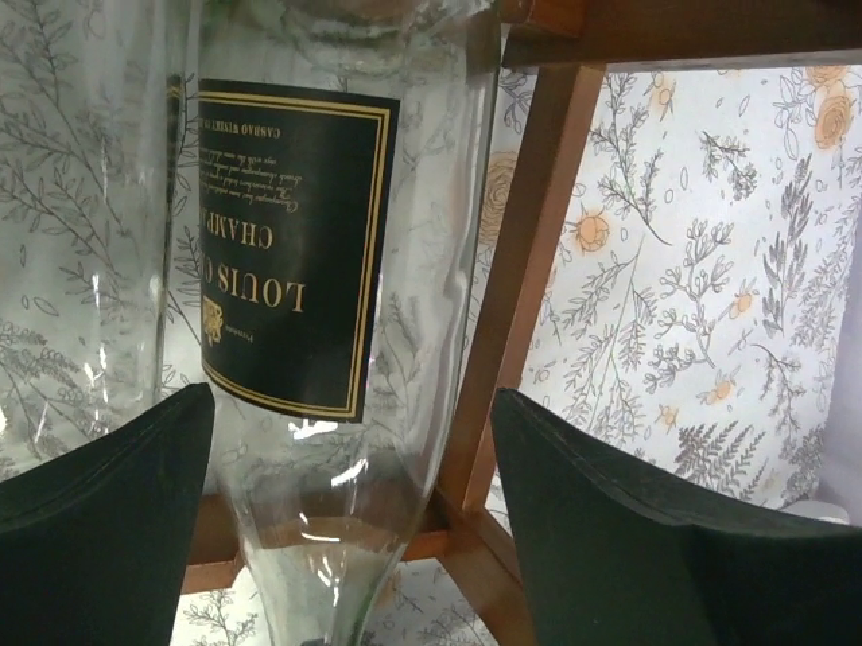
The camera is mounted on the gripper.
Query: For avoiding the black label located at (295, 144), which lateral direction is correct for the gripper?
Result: right
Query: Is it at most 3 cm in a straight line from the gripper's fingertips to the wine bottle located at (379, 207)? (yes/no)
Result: no
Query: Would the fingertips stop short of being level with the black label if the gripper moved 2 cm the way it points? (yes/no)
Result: yes
